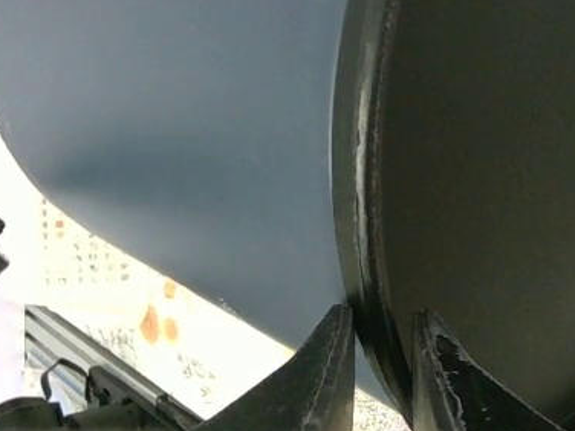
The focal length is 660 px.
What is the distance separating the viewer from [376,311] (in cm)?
13.3

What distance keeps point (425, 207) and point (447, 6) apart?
4.6 centimetres

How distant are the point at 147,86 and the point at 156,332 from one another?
20.16 inches

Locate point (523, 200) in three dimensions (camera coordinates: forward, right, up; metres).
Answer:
(0.176, 0.066, 0.004)

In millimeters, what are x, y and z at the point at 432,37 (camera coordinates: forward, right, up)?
(145, 32, 40)

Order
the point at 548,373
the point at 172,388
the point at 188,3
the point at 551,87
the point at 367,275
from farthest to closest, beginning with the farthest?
the point at 172,388 → the point at 548,373 → the point at 551,87 → the point at 188,3 → the point at 367,275

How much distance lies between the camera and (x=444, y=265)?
0.162 m

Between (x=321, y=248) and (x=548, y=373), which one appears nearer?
(x=321, y=248)

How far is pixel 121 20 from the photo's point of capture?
0.575 ft

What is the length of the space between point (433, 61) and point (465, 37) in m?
0.012

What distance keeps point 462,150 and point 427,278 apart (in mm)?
33

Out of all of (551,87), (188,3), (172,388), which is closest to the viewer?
(188,3)

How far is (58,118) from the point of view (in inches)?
8.28

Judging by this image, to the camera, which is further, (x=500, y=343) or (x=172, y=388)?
(x=172, y=388)

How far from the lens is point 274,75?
0.136 metres

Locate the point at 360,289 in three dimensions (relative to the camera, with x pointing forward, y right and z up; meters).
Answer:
(0.133, 0.015, -0.015)

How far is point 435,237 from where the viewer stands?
158mm

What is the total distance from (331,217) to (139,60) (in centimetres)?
6.9

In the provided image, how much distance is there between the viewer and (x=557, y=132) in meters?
0.179

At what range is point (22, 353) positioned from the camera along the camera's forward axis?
924 mm

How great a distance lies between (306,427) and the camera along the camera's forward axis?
79mm

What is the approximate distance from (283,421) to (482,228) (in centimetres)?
10.3

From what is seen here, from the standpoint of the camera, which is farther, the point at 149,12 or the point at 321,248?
the point at 149,12
